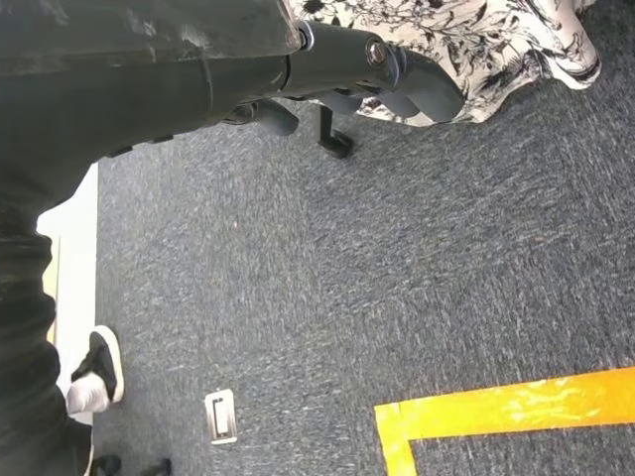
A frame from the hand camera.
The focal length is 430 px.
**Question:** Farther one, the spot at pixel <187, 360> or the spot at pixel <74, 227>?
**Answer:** spot at pixel <74, 227>

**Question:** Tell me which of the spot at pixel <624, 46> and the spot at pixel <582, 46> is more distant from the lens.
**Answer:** spot at pixel <624, 46>

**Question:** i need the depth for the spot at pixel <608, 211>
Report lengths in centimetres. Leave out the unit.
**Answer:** 50.8

